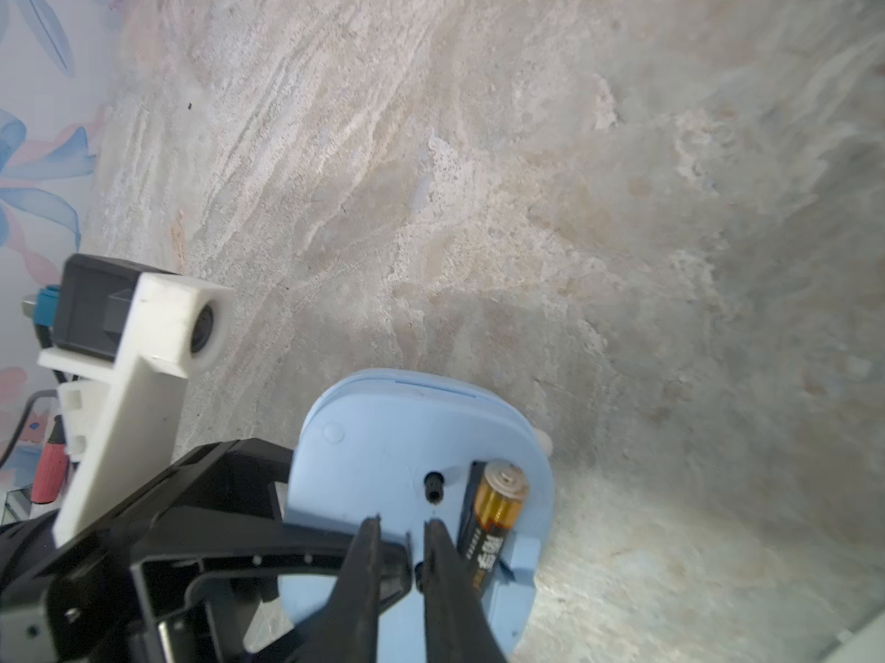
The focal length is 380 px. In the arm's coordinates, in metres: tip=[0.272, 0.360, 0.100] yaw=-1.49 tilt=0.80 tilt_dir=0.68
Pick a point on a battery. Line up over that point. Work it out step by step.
Battery: at (501, 495)
Going straight down, the gripper lands at: (456, 512)
Gap right in the image ≈ 0.016 m
Gap up in the image ≈ 0.007 m
Image right, in the arm's axes = (cos(yaw), sin(yaw)) = (cos(-1.49), sin(-1.49)) = (0.081, -0.997)
Image up, in the arm's axes = (-sin(yaw), cos(yaw)) = (0.997, 0.081)
Move = gap right · image right + gap up · image up = 0.016 · (0.081, -0.997) + 0.007 · (0.997, 0.081) = (0.008, -0.015) m
New position = tip + move = (0.272, 0.360) + (0.008, -0.015) = (0.280, 0.345) m
Length of the move = √(0.008² + (-0.015)²) = 0.017 m
Lined up before moving (within 0.02 m)? 0.017 < 0.02, so yes
